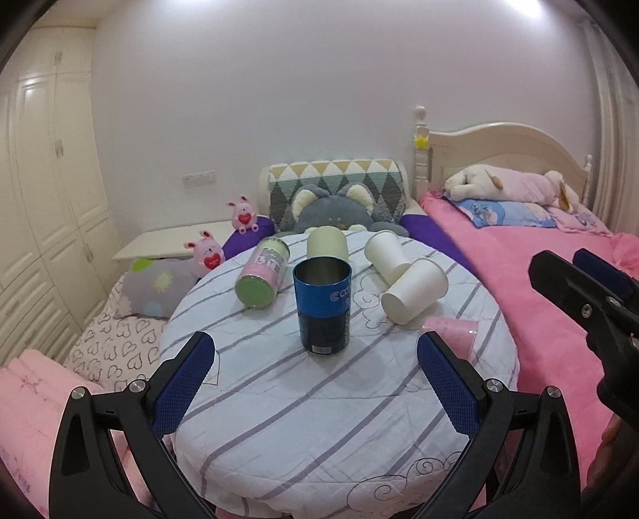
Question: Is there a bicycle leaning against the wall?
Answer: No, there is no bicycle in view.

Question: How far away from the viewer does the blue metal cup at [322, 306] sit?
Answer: Approx. 25.3 cm.

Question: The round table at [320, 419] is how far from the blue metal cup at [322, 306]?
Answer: Approx. 12.1 cm.

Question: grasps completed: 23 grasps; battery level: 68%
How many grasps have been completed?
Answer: 23 grasps have been completed.

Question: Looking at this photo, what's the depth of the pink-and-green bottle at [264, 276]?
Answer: Approx. 35.7 cm.

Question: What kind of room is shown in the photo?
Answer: A bedroom

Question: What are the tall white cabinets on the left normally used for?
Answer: Storing clothes and belongings

